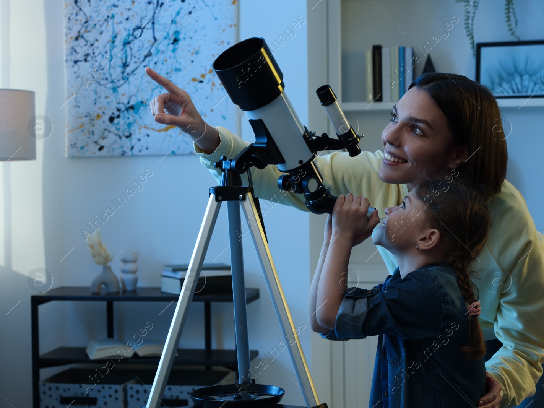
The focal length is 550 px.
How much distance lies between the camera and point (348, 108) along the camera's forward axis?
269 centimetres

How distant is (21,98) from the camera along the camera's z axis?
7.69ft

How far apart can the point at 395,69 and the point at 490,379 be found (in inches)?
71.5

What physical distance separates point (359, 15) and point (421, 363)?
2156 millimetres

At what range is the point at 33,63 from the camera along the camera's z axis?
9.02 feet

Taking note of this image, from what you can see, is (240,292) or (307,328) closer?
(240,292)

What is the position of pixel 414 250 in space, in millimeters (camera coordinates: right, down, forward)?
(284, 92, 1096)

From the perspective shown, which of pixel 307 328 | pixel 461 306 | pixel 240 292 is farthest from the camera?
pixel 307 328

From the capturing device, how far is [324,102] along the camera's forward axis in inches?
45.1

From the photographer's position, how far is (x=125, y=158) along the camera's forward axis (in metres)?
2.69

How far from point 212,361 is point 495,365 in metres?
1.38

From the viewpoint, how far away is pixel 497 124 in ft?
3.97

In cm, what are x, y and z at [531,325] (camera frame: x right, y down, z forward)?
(58, 27, 123)

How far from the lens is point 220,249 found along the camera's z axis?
2591 mm

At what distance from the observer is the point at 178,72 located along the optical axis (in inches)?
102

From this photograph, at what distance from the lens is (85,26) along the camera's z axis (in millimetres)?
2705

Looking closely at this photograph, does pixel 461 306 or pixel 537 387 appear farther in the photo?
pixel 537 387

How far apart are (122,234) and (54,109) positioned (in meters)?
0.72

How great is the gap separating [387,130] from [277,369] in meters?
1.57

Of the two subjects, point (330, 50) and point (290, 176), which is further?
point (330, 50)

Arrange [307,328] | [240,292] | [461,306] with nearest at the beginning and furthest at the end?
[461,306]
[240,292]
[307,328]

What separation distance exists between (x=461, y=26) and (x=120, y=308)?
2172 millimetres

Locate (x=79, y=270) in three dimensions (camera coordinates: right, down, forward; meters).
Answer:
(-0.96, 0.33, 2.74)
